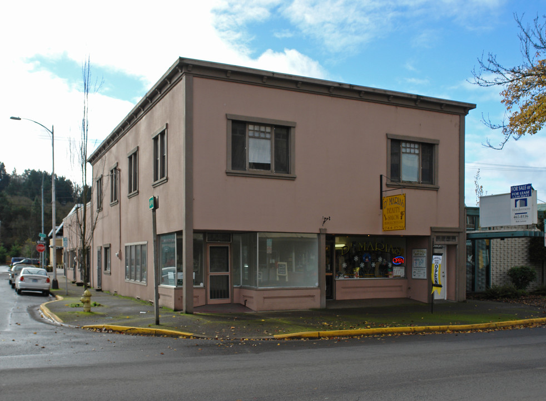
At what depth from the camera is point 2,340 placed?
11.5 meters

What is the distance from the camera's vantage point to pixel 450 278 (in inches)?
803

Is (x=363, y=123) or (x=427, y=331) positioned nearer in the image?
(x=427, y=331)

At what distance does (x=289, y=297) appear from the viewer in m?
17.0

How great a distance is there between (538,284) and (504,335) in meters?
13.7

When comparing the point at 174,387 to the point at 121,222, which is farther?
the point at 121,222

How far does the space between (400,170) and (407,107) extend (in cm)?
243

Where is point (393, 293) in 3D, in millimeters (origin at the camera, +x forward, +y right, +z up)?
(19969, 4675, -3595)

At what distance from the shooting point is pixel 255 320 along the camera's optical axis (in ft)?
48.1

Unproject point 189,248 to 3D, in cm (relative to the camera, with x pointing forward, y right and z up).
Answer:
(1581, -256, -146)

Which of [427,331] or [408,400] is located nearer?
[408,400]

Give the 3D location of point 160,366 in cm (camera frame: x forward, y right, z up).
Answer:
(870, -191, -281)

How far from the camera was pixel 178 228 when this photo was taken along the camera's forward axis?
16531 millimetres

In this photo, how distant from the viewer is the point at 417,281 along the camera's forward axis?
65.3ft

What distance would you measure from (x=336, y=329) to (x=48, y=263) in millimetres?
68181

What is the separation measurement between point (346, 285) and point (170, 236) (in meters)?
6.71

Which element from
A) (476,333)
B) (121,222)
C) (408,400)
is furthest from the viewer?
(121,222)

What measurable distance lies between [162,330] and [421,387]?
289 inches

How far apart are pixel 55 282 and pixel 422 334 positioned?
23604mm

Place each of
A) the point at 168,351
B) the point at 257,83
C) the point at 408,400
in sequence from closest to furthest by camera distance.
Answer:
1. the point at 408,400
2. the point at 168,351
3. the point at 257,83

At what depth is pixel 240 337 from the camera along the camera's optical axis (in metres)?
12.2

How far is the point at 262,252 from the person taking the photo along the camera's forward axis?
16953 millimetres

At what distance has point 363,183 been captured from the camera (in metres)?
18.5
